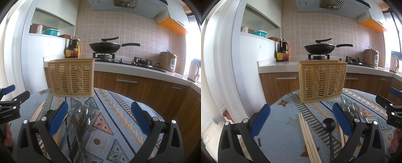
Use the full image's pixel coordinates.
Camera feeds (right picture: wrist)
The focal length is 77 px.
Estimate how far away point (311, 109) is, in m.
0.25
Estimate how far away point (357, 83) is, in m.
0.50
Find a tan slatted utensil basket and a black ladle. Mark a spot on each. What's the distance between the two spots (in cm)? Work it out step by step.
Tan slatted utensil basket: pixel (322, 80), depth ≈ 25.6 cm
Black ladle: pixel (329, 125), depth ≈ 16.3 cm
Difference across the image ≈ 11.3 cm
Depth difference = 25.6 - 16.3 = 9.3 cm
Total distance = √(difference across the image² + depth difference²) = √(11.3² + 9.3²) = 14.6 cm
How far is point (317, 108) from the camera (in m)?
0.25
